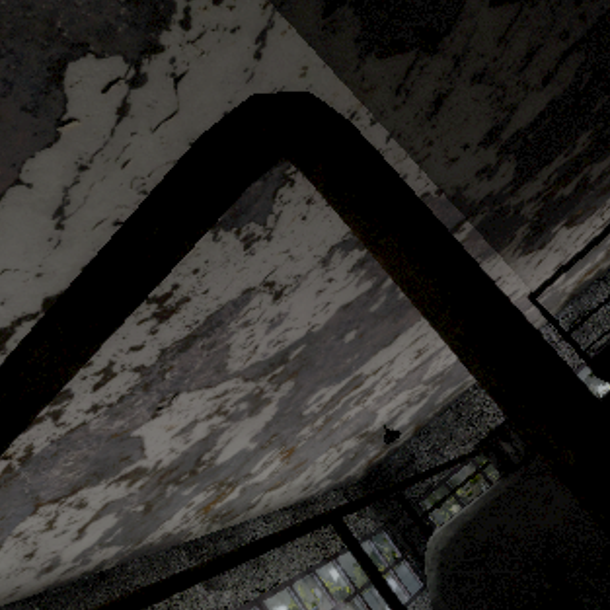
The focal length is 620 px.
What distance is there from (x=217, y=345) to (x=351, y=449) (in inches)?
402

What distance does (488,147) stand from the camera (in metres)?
7.59

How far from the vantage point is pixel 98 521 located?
957 cm

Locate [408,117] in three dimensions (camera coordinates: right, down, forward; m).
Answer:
(1.04, -1.78, 6.13)

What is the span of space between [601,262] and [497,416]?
6.19 meters

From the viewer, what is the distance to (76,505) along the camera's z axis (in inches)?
340

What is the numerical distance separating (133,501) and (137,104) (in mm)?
7178

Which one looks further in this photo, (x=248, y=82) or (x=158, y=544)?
(x=158, y=544)

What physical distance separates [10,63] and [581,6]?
215 inches

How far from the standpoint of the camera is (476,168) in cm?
786

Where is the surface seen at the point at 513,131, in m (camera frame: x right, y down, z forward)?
(2.62, -2.12, 7.67)

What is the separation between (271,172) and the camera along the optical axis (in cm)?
558

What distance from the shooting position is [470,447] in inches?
815

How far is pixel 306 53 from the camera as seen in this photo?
4766mm

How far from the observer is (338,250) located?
24.2 feet

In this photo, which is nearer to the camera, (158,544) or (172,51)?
(172,51)

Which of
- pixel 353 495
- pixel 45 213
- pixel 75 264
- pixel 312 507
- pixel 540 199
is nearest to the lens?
pixel 45 213

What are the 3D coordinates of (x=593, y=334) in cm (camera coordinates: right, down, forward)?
(949, 96, 1929)

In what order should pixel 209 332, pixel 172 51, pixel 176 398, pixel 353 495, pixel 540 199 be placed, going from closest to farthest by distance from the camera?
pixel 172 51, pixel 209 332, pixel 176 398, pixel 540 199, pixel 353 495

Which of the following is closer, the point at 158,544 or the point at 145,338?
the point at 145,338

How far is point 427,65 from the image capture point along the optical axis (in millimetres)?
5680

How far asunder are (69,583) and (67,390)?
635cm

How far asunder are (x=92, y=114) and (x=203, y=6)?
0.93 metres
